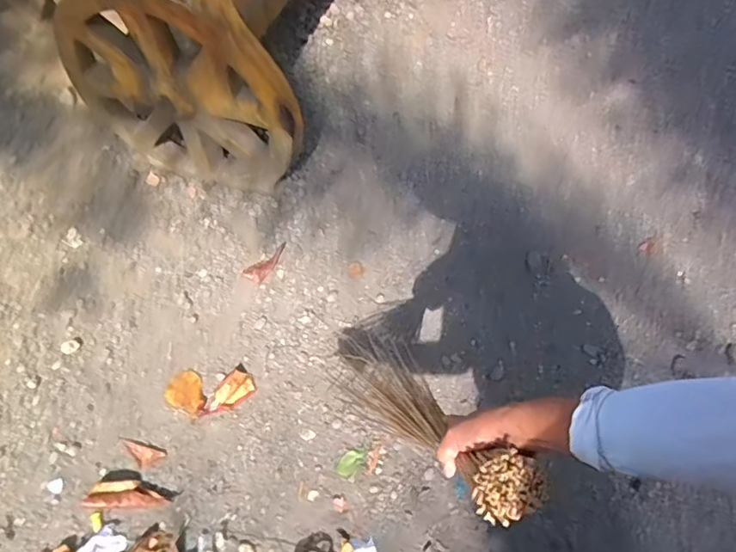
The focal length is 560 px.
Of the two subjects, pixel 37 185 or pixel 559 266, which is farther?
pixel 37 185

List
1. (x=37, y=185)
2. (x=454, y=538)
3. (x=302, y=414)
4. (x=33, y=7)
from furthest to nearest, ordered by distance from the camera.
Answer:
(x=33, y=7), (x=37, y=185), (x=302, y=414), (x=454, y=538)

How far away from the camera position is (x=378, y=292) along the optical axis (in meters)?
1.495

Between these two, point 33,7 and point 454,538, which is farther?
point 33,7

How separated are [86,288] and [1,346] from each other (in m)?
0.247

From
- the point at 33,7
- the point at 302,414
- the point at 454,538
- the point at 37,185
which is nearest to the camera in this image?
the point at 454,538

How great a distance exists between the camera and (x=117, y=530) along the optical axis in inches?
48.10

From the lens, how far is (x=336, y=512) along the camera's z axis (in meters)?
1.213

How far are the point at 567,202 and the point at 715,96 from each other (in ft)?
2.083

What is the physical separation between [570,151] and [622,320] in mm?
579

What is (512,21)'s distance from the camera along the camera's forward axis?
1957mm

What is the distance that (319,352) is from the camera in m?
1.414

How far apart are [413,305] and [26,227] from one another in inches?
44.85

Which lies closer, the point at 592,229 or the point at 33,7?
the point at 592,229

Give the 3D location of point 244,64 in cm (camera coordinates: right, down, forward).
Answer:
(-26.9, -46.3, 123.2)

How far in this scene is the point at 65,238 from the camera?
5.250 feet

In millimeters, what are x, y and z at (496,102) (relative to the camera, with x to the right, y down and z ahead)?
(412, -555, 1808)

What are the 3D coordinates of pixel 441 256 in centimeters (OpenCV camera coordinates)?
(20.2, -5.3, 154.8)

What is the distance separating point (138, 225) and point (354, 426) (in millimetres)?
864

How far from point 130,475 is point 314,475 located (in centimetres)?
41.2

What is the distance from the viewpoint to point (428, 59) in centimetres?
191.0

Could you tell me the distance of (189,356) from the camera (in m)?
1.419

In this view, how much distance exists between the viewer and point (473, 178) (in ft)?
5.476
